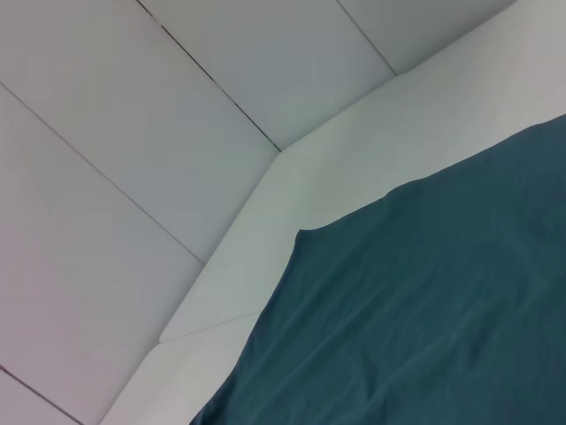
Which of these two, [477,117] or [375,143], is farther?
[375,143]

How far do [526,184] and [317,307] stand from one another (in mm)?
263

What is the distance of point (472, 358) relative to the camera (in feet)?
1.309

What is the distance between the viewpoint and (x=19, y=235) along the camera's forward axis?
0.926m

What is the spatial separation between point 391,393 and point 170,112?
0.884 m

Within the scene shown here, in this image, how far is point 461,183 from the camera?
0.587 m

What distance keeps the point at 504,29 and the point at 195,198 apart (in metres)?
0.677

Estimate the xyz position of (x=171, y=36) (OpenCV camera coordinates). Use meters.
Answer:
(-0.260, -0.396, 1.199)

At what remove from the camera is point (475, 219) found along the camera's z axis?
1.714 ft

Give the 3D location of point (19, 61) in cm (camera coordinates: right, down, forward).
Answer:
(-48.7, -27.9, 98.3)

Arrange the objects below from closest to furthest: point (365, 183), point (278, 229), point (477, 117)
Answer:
point (477, 117), point (365, 183), point (278, 229)

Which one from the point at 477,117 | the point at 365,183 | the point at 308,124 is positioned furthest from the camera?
the point at 308,124

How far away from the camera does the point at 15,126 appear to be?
0.960m

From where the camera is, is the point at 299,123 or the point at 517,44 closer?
the point at 517,44

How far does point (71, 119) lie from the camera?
3.362ft

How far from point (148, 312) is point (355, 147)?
1.649 feet

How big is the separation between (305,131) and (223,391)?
29.36 inches

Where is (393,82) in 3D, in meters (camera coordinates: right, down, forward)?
(0.206, -0.258, 1.047)

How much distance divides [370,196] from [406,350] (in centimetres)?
32.3

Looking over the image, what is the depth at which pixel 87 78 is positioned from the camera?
1.058m

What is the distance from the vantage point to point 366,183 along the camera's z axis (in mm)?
794

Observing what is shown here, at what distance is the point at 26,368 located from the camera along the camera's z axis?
881mm
